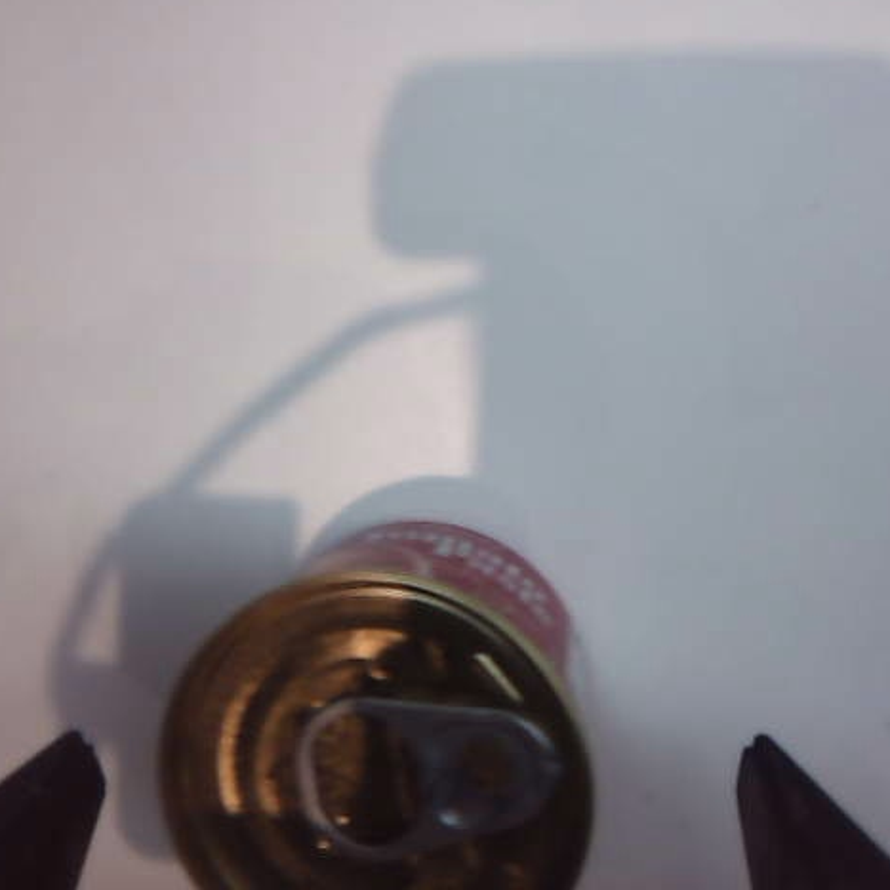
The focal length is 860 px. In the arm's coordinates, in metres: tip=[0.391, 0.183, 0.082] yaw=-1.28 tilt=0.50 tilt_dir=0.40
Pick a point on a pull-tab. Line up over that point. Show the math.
Pull-tab: pixel (486, 767)
Where the gripper would land: (442, 718)
Gap right in the image ≈ 0.006 m
Gap up in the image ≈ -0.006 m
Image right, in the arm's axes = (cos(yaw), sin(yaw)) = (cos(-1.28), sin(-1.28)) = (0.287, -0.958)
Image up, in the arm's axes = (-sin(yaw), cos(yaw)) = (0.958, 0.287)
Move = gap right * image right + gap up * image up = 0.006 * (0.287, -0.958) + (-0.006) * (0.958, 0.287) = (-0.004, -0.007) m
Goal = tip + move = (0.391, 0.183) + (-0.004, -0.007) = (0.387, 0.176) m
Distance to move = sqrt((-0.004)^2 + (-0.007)^2) = 0.008 m
Lined up already (within 0.02 m)? 0.008 < 0.02, so yes
